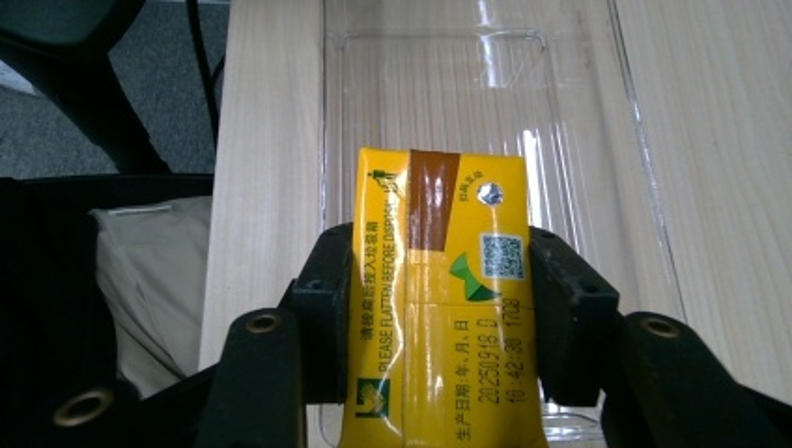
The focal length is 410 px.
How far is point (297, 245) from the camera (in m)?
0.249
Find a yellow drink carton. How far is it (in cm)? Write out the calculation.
Pixel: (439, 288)
Endpoints: (353, 297), (531, 297)
Apparent size = 531 - 353 = 178 px
Actual size: about 3.3 cm
Depth = focal length * actual size / apparent size = 410 * 3.3 / 178 = 7.6 cm
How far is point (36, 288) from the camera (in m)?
0.283
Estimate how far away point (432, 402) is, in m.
0.070
